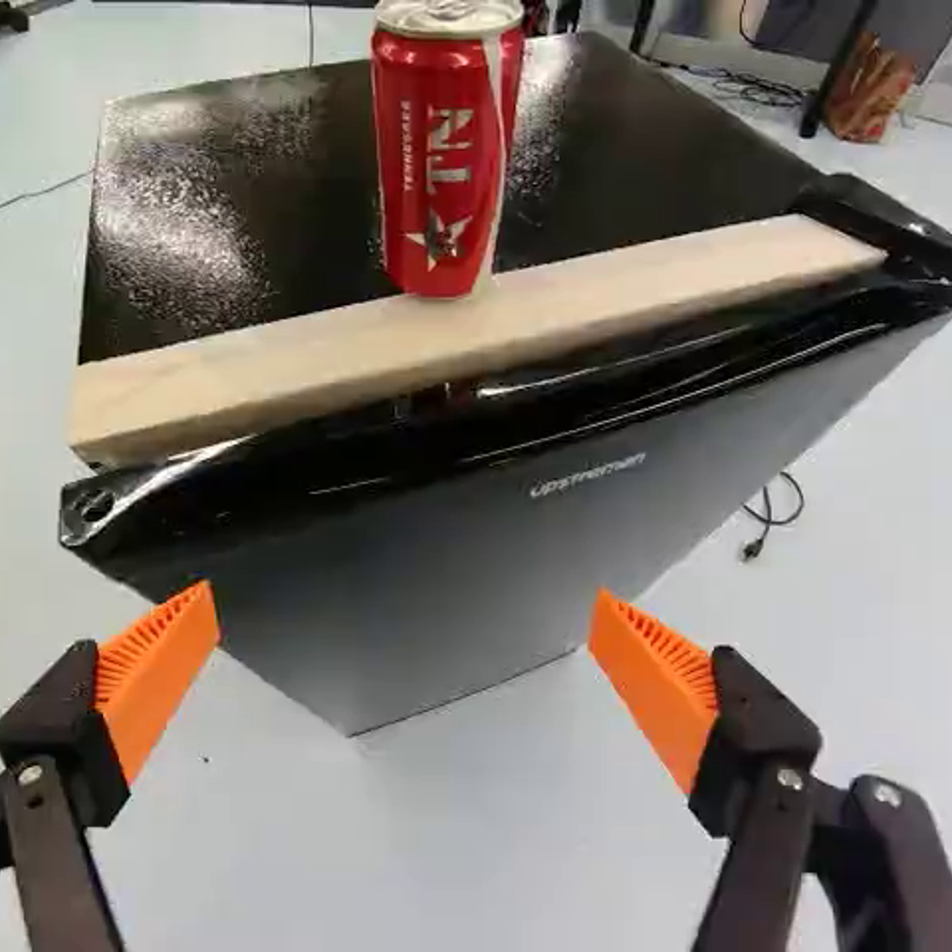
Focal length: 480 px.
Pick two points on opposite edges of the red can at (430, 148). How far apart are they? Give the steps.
Physical size ≈ 5.3 cm
Edge pixels: (377, 148), (508, 148)
Apparent size = 508 - 377 = 131 px
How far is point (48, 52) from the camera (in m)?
2.789
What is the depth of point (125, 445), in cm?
20.8
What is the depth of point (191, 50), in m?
2.716
